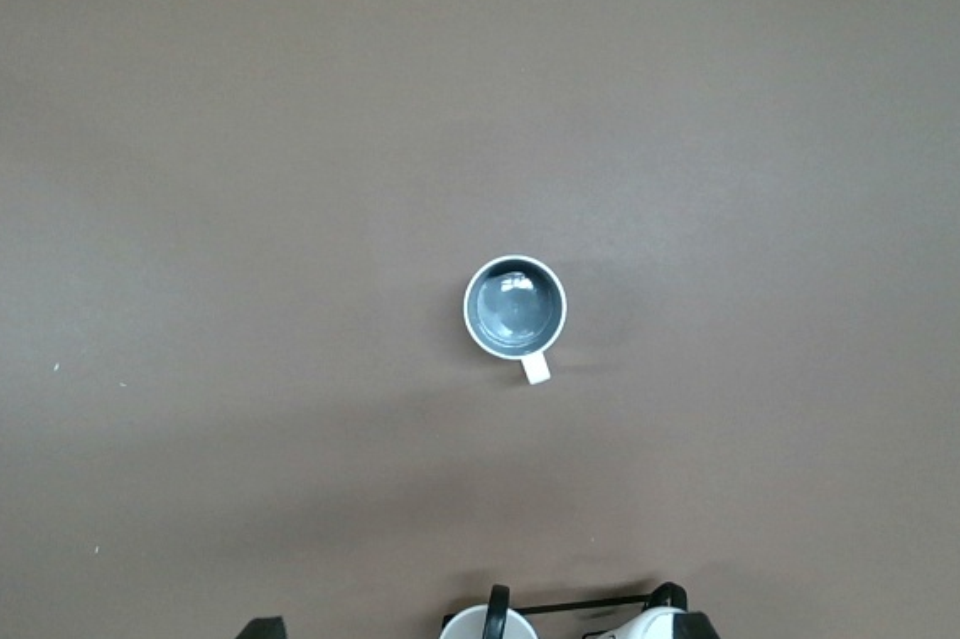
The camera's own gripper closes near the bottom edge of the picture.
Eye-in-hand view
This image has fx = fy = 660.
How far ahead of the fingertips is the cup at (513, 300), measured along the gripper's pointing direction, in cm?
42.6cm
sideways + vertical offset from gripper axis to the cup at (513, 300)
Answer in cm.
0.6cm to the right, then 8.8cm up
